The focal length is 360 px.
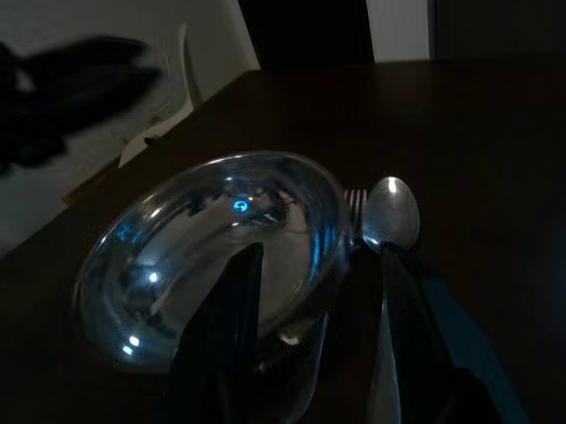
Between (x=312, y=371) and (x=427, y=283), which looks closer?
(x=427, y=283)

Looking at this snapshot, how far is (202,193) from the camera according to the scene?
0.830 feet

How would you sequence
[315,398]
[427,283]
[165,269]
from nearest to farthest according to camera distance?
[427,283], [315,398], [165,269]

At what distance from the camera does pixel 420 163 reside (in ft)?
0.97

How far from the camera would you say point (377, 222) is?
0.688ft

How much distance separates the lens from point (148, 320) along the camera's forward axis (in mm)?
200

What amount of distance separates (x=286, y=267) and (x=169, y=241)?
88 millimetres

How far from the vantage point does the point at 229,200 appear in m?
0.25

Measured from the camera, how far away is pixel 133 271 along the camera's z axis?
0.759 ft

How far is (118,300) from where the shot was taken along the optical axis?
8.60 inches

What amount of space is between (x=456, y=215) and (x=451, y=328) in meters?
0.19

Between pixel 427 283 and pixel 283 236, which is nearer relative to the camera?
pixel 427 283

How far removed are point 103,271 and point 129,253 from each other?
19 mm

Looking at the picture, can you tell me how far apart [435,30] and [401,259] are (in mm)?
891

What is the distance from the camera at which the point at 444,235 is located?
0.758 ft

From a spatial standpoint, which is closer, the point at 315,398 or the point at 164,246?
the point at 315,398

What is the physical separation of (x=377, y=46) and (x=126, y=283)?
0.88 meters

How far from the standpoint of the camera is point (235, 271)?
0.306 ft

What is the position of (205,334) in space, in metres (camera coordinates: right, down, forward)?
(-0.016, 0.027, 0.074)

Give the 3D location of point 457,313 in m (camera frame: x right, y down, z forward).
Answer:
(0.037, 0.023, 0.076)

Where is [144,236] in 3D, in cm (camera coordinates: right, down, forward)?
(-9.4, 2.0, 24.1)

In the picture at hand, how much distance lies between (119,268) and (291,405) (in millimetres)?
140

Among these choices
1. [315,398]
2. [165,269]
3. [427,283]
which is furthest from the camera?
[165,269]
